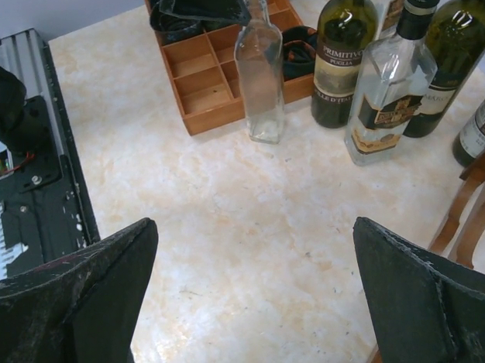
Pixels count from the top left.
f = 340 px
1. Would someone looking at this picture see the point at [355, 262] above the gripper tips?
no
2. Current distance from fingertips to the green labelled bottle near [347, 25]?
around 32.6 cm
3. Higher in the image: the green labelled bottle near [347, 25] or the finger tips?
the green labelled bottle near [347, 25]
